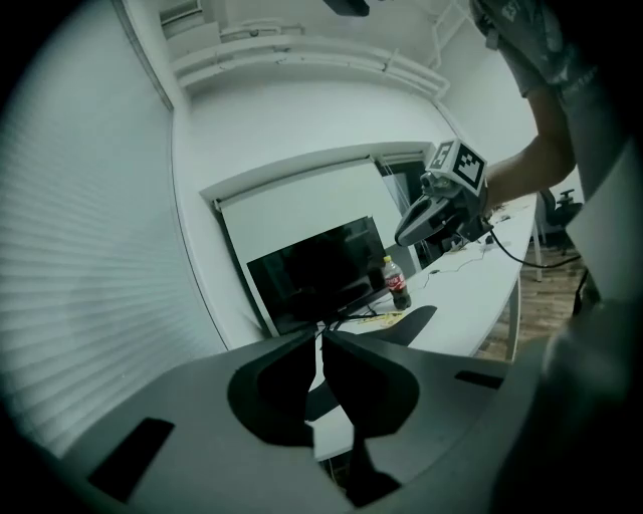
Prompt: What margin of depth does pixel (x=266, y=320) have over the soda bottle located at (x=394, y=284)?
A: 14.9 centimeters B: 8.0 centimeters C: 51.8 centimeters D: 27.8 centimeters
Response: D

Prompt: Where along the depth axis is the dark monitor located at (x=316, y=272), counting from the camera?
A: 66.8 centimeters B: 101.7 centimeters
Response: A

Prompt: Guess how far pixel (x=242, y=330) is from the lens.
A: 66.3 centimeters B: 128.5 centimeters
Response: A

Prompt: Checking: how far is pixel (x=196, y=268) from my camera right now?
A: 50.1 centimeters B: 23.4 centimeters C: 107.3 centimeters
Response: A

